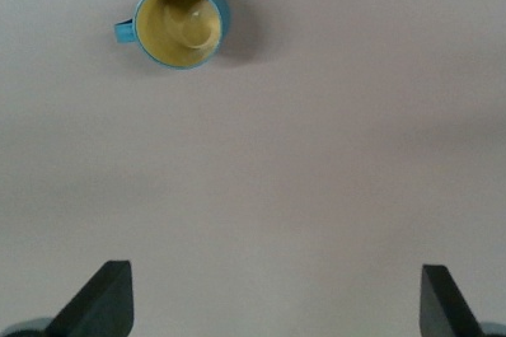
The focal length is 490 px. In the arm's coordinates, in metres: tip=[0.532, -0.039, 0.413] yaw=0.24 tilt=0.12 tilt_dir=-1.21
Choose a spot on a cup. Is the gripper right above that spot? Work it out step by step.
Cup: pixel (178, 24)
Going straight down, the gripper lands at: (294, 63)
Offset right in the picture ≈ -0.130 m
Offset up in the picture ≈ 0.046 m
Picture right, in the arm's axes = (cos(yaw), sin(yaw)) = (cos(0.24), sin(0.24)) = (0.971, 0.238)
Picture up, in the arm's axes = (-sin(yaw), cos(yaw)) = (-0.238, 0.971)
Move = offset right × picture right + offset up × picture up = -0.130 × (0.971, 0.238) + 0.046 × (-0.238, 0.971) = (-0.137, 0.014) m
Goal = tip + move = (0.532, -0.039) + (-0.137, 0.014) = (0.395, -0.025) m
Distance to move = √((-0.137)² + 0.014²) = 0.138 m
Lined up (within 0.02 m)? 0.138 ≥ 0.02, so no
